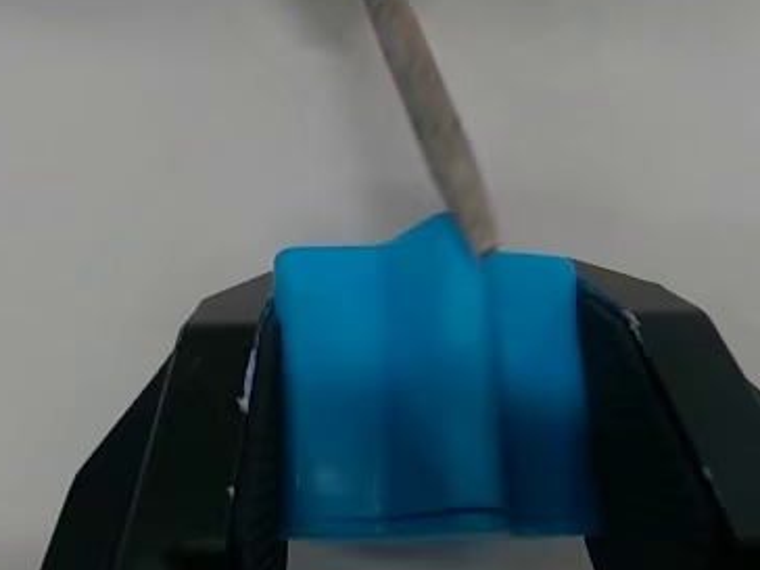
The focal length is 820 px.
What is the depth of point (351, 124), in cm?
11.3
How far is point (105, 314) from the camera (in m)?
0.10
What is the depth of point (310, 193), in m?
0.11
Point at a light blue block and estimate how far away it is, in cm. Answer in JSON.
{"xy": [431, 385], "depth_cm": 7.6}
